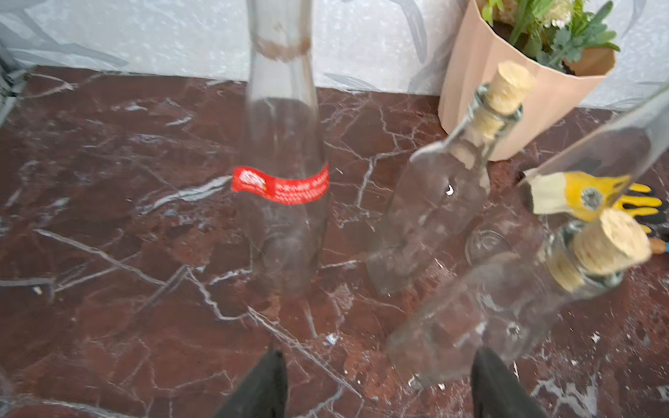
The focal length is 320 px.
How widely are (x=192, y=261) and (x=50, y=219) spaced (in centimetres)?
14.9

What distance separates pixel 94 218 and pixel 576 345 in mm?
569

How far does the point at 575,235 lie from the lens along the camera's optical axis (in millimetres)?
132

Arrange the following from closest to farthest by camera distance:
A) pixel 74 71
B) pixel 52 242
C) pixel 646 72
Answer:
1. pixel 52 242
2. pixel 74 71
3. pixel 646 72

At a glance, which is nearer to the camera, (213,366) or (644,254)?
(644,254)

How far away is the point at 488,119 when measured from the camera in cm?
17.4

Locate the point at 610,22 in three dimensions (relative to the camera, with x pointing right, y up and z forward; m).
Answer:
(0.477, 0.302, 0.479)

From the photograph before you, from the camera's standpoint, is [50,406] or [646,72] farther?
[646,72]

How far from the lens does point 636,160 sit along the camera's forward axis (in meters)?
0.219

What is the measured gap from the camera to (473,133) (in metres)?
0.188

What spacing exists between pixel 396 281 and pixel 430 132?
264 millimetres

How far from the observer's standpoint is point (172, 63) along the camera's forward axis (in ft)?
1.671

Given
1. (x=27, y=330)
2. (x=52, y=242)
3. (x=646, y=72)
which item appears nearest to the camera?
(x=27, y=330)

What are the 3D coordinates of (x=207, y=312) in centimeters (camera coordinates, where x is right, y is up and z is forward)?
(-12.3, -9.5, 35.6)

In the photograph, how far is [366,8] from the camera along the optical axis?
0.451 m

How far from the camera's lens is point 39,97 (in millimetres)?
456

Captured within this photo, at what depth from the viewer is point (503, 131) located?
178 millimetres

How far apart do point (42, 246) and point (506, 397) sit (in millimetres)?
442

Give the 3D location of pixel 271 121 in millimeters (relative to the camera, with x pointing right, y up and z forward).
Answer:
(-33, 45, 179)

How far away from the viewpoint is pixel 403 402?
0.333 meters

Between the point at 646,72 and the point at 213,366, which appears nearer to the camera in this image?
the point at 213,366

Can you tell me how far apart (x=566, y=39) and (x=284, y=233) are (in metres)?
0.414

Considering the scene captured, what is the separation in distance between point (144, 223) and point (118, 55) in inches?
10.36
